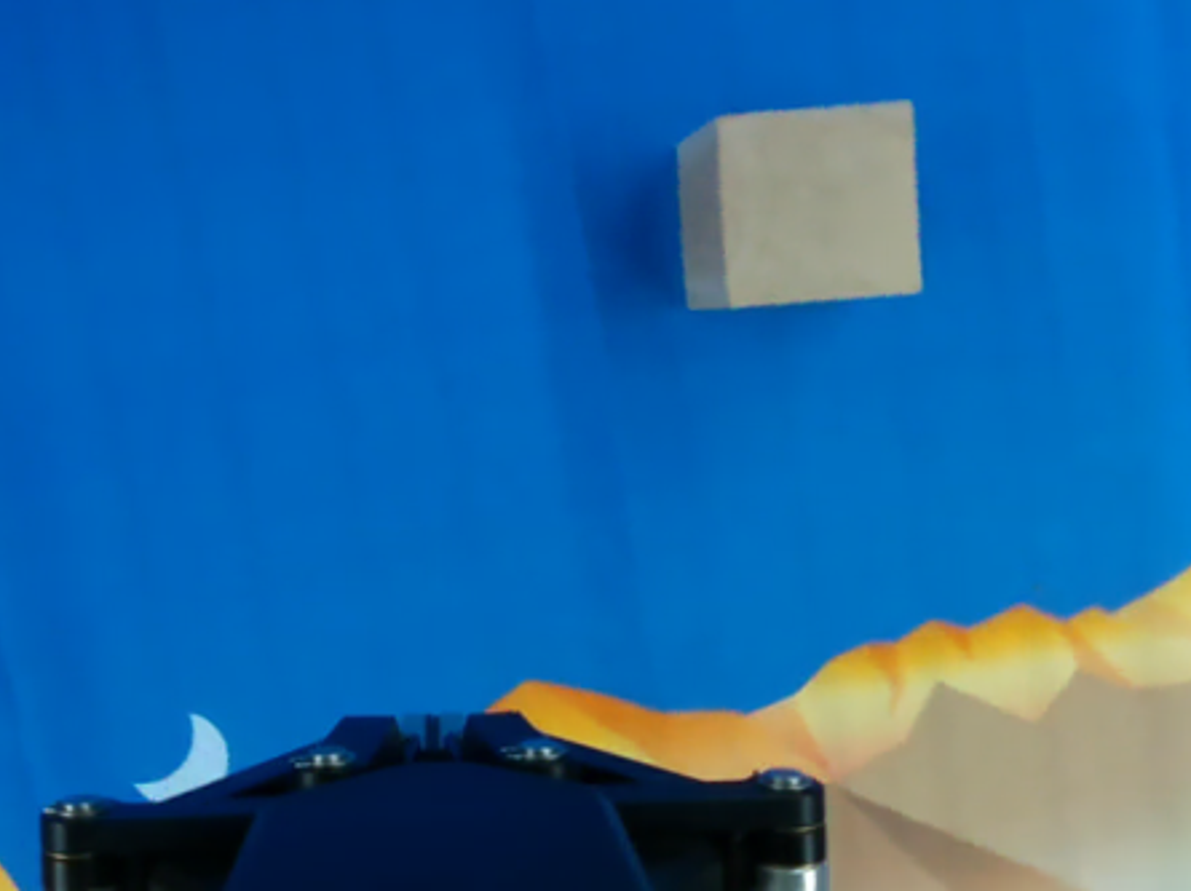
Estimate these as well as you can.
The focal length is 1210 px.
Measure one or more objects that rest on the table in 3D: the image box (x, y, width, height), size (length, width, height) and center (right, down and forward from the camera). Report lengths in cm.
beige cube: [677, 102, 244, 208]; [6.4, 5.8, 6.0]; [6.1, -7.7, 41.3] cm

